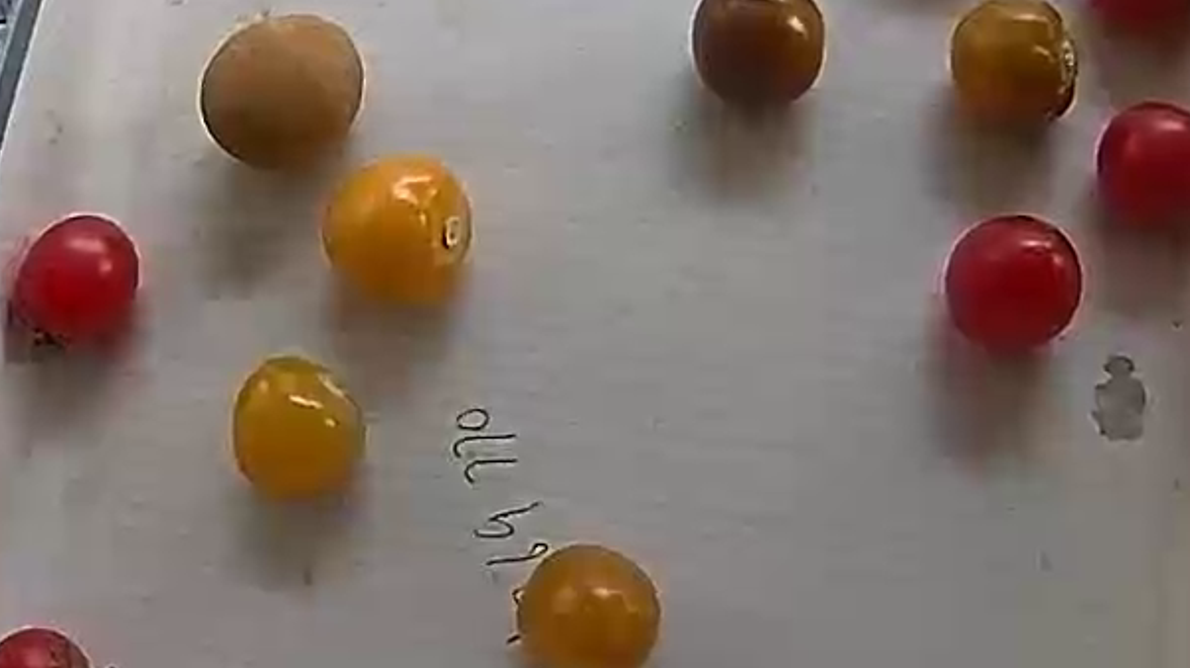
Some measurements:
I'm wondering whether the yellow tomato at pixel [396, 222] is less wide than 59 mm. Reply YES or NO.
YES
